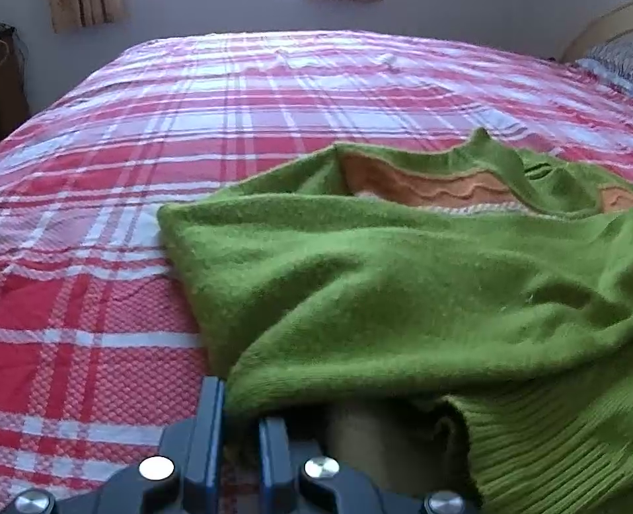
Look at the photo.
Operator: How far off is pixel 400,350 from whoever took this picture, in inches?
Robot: 4.6in
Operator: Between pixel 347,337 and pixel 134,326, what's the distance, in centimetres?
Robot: 8.4cm
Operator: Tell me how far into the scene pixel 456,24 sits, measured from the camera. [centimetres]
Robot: 188.0cm
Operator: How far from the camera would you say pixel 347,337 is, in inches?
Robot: 4.6in
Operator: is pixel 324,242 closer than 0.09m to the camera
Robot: no
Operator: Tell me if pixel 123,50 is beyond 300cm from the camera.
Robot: no
